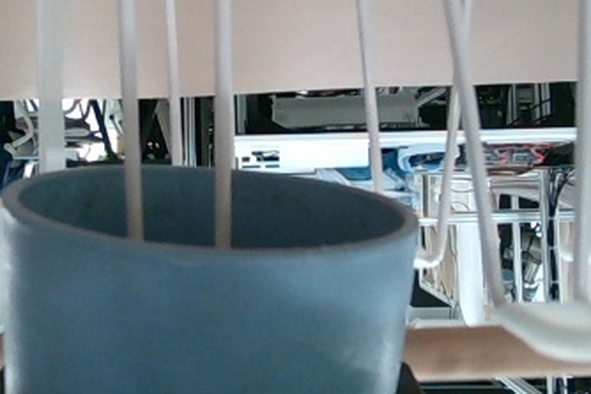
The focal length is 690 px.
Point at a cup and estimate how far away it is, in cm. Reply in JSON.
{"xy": [209, 377], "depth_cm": 9.6}
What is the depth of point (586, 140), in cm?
15.4
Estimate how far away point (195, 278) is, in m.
0.093
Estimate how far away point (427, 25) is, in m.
0.543
